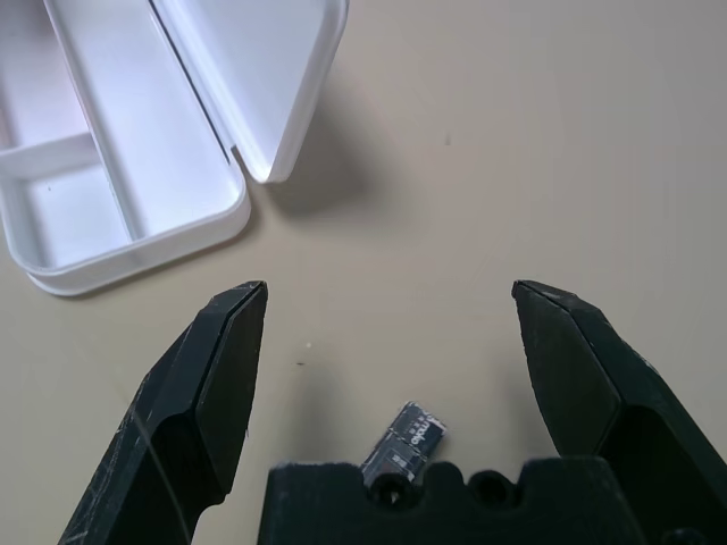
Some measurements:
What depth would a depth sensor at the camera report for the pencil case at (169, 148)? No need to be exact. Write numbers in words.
eight inches
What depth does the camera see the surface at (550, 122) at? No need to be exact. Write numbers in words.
nine inches
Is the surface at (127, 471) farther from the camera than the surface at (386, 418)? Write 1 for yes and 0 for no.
0
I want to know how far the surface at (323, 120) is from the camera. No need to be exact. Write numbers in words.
nine inches
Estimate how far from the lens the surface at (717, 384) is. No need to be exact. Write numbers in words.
seven inches
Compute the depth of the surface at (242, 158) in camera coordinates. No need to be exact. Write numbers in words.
seven inches
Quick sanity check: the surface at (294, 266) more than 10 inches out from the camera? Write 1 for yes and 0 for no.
0
